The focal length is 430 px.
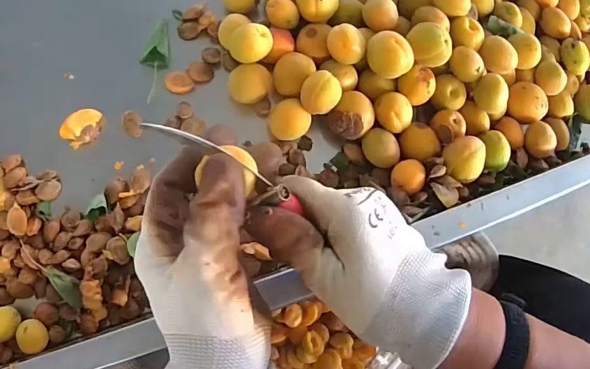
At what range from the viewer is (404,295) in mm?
220

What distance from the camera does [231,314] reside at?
0.199 meters

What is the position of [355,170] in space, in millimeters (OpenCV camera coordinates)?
(56, -14, 393)

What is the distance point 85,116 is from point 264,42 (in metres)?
0.176

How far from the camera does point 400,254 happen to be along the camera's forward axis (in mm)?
229

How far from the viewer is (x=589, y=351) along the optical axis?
0.787 ft

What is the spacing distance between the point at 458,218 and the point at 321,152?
0.137 metres

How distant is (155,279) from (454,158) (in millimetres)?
274

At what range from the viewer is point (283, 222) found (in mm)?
231

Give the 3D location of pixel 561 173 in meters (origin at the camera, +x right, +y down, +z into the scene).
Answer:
(0.268, -0.024, 0.371)

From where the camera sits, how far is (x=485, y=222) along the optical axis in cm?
35.3

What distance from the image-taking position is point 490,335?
22.7 cm

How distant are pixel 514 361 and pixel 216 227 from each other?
0.202m

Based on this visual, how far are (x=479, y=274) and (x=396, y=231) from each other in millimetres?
410

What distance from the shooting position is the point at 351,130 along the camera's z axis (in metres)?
0.375

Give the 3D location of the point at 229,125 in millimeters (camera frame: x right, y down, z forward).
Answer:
(-60, -55, 395)

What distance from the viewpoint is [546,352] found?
23.1 cm
